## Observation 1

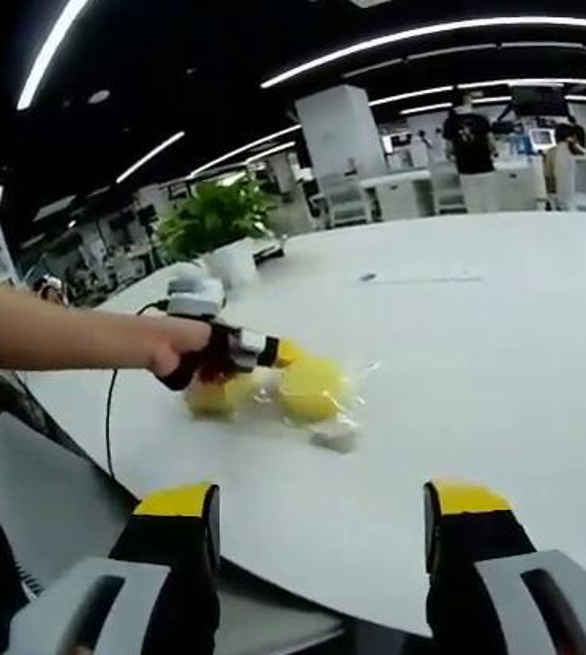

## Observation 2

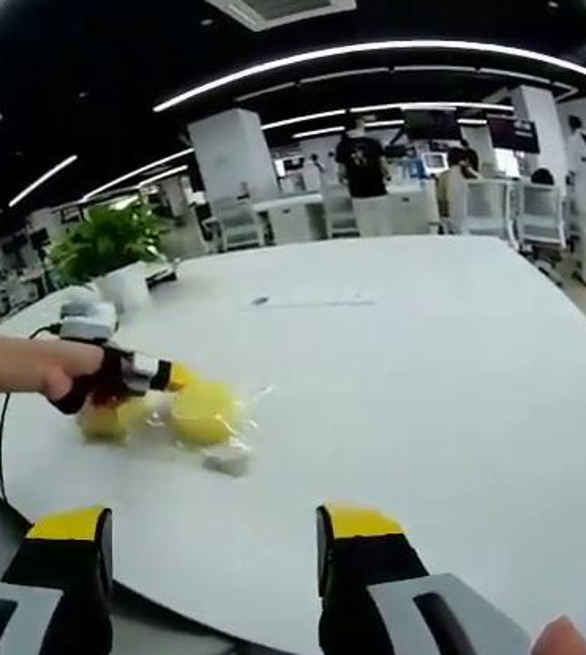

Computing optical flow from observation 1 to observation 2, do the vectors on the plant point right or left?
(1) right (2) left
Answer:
2
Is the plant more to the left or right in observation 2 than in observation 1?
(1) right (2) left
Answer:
2
